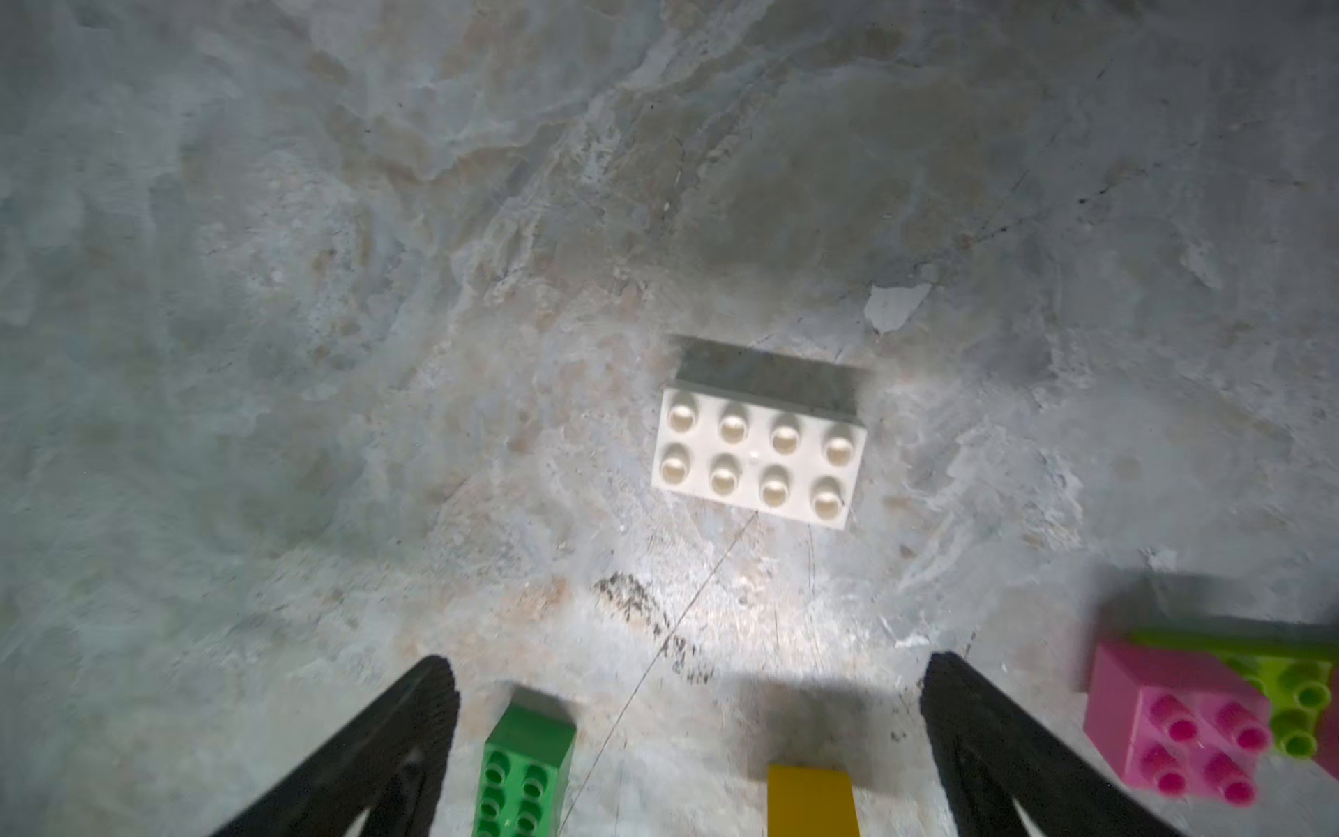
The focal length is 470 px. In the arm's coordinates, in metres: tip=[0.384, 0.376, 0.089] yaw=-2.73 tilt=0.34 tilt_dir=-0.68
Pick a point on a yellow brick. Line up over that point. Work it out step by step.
Yellow brick: pixel (811, 803)
Spot straight below the gripper: (717, 528)
Offset right in the picture ≈ 0.037 m
Offset up in the picture ≈ -0.096 m
Picture right, in the arm's axes = (cos(yaw), sin(yaw)) = (cos(-2.73), sin(-2.73)) = (-0.916, -0.400)
Picture up, in the arm's axes = (-sin(yaw), cos(yaw)) = (0.400, -0.916)
Move = offset right · picture right + offset up · picture up = 0.037 · (-0.916, -0.400) + (-0.096) · (0.400, -0.916) = (-0.072, 0.073) m
Goal = tip + move = (0.384, 0.376) + (-0.072, 0.073) = (0.312, 0.449) m
Length of the move = √((-0.072)² + 0.073²) = 0.103 m
Lined up already (within 0.02 m)? 0.103 ≥ 0.02, so no
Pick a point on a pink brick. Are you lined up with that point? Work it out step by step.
Pink brick: pixel (1178, 719)
Spot straight below the gripper: (717, 528)
Offset right in the picture ≈ 0.131 m
Offset up in the picture ≈ -0.034 m
Picture right, in the arm's axes = (cos(yaw), sin(yaw)) = (cos(-2.73), sin(-2.73)) = (-0.916, -0.400)
Picture up, in the arm's axes = (-sin(yaw), cos(yaw)) = (0.400, -0.916)
Move = offset right · picture right + offset up · picture up = 0.131 · (-0.916, -0.400) + (-0.034) · (0.400, -0.916) = (-0.134, -0.021) m
Goal = tip + move = (0.384, 0.376) + (-0.134, -0.021) = (0.250, 0.355) m
Length of the move = √((-0.134)² + (-0.021)²) = 0.136 m
Lined up (within 0.02 m)? 0.136 ≥ 0.02, so no
